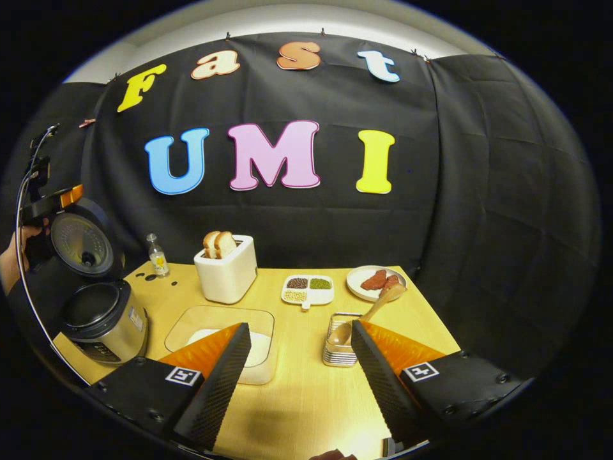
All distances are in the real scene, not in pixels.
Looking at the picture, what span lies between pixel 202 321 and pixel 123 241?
0.923 m

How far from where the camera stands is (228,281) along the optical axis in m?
0.533

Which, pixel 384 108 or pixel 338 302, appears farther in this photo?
pixel 384 108

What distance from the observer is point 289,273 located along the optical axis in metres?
0.751

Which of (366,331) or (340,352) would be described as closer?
(366,331)

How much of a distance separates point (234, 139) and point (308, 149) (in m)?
0.306

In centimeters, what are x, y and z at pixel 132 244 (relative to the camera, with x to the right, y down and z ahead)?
(-95.7, 8.1, 81.8)

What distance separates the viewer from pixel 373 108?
2.388 ft

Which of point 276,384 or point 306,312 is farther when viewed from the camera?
point 306,312

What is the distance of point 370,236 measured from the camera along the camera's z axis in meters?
0.879

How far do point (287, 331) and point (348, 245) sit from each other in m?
0.537

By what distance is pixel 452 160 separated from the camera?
2.486 feet

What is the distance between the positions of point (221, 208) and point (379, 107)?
876 mm

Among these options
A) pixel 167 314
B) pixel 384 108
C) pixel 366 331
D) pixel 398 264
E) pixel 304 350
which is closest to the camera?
pixel 366 331

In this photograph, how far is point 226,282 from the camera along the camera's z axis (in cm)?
52.8

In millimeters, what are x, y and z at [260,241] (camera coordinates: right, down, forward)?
(-193, 53, 851)

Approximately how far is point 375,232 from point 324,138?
19.95 inches

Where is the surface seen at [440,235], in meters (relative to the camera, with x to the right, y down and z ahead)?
(0.666, 0.025, 0.858)

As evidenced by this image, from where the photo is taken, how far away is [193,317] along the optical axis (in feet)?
1.197

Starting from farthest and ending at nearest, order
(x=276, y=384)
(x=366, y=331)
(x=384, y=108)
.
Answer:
(x=384, y=108)
(x=276, y=384)
(x=366, y=331)

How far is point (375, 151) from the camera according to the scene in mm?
781

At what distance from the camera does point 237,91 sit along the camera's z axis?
660mm

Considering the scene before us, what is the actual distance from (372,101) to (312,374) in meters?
1.103
